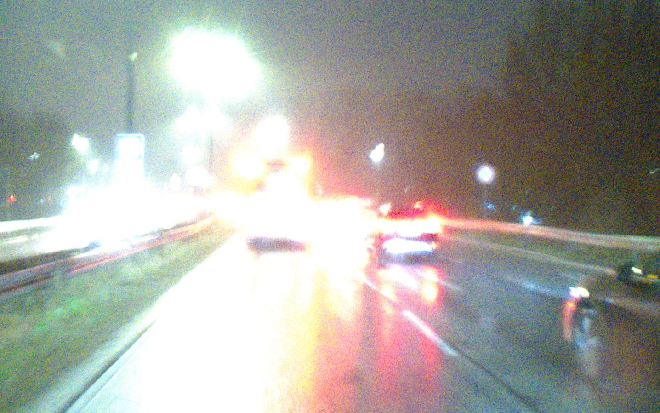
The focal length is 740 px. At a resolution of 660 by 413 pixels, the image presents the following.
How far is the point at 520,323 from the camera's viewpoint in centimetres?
1020

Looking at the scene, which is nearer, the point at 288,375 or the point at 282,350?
the point at 288,375

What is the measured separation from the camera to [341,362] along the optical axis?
298 inches

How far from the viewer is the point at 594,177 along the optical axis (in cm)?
3199

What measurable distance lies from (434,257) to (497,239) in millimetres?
10970

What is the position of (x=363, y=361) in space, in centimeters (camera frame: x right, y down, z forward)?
(34, 151, 759)

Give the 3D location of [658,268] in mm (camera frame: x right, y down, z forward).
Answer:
(2618, 473, 6017)

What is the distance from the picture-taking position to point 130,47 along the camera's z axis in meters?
17.1

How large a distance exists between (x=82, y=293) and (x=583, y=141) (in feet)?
88.6

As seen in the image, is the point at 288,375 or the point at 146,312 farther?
the point at 146,312

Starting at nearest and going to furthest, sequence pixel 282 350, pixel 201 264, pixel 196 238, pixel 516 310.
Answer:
pixel 282 350 → pixel 516 310 → pixel 201 264 → pixel 196 238

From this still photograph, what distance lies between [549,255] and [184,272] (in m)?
12.9

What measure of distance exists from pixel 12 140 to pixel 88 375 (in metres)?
57.0

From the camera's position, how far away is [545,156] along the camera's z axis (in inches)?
1770

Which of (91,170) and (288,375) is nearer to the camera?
(288,375)

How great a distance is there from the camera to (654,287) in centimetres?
596

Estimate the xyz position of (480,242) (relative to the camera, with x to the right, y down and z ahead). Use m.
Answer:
(6.69, 1.52, 33.26)

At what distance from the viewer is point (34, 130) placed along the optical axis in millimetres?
59236

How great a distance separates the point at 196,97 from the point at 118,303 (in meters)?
7.26

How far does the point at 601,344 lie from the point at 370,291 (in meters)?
7.44

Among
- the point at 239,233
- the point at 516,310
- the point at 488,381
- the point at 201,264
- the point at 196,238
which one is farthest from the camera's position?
the point at 196,238

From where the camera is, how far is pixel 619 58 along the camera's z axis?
35.2 meters

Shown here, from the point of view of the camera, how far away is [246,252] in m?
27.0
